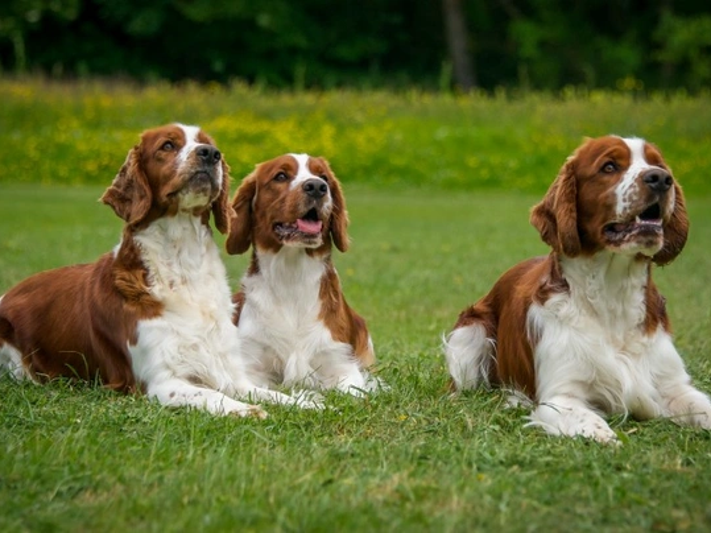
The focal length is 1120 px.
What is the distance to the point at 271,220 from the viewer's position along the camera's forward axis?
20.9 feet

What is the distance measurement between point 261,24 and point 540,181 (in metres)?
15.5

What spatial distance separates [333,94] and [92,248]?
13234mm

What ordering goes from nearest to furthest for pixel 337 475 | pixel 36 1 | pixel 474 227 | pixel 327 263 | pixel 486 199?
pixel 337 475 < pixel 327 263 < pixel 474 227 < pixel 486 199 < pixel 36 1

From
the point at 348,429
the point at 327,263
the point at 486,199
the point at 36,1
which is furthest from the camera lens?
the point at 36,1

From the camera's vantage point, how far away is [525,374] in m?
5.62

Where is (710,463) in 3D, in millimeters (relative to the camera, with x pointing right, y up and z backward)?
(1386, -770, -4348)

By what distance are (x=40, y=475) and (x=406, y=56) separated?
3687 cm

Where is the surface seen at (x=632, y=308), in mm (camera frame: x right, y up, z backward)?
(1310, -197, -5271)

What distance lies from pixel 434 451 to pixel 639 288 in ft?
4.63

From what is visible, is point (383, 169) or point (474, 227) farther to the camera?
point (383, 169)

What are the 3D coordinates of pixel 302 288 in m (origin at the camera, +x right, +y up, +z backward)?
(-0.30, -0.12, -6.36)

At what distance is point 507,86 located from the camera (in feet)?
126

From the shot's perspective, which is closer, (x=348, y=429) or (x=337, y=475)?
(x=337, y=475)

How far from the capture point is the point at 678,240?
17.6 ft

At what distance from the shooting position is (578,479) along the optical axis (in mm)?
4136

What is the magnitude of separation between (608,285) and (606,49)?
107ft

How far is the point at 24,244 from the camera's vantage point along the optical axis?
13820 millimetres

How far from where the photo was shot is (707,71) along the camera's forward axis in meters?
35.4

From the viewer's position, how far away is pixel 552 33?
121 feet

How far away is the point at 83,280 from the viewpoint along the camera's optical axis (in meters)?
6.15

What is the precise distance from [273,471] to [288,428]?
0.81m
